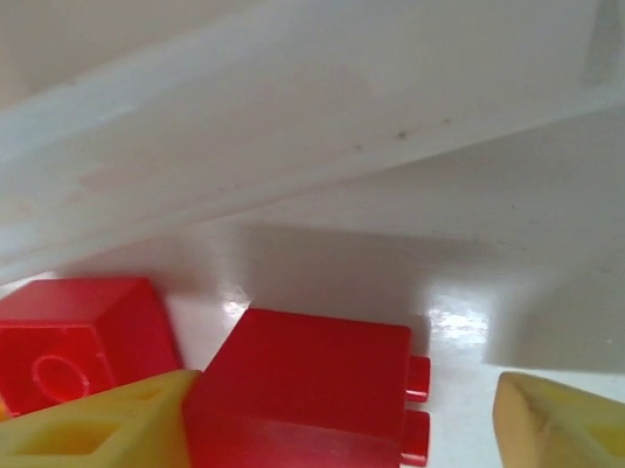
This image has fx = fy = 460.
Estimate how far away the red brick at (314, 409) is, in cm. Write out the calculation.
Real size: about 3.8 cm
Opposite edges: (185, 409), (404, 409)
Size in the image = 404 - 185 = 219 px
Distance = focal length * real size / size in the image = 460 * 3.8 / 219 = 8.0 cm
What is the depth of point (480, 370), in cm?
10.2
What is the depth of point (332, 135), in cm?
8.1
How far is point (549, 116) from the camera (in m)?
0.080
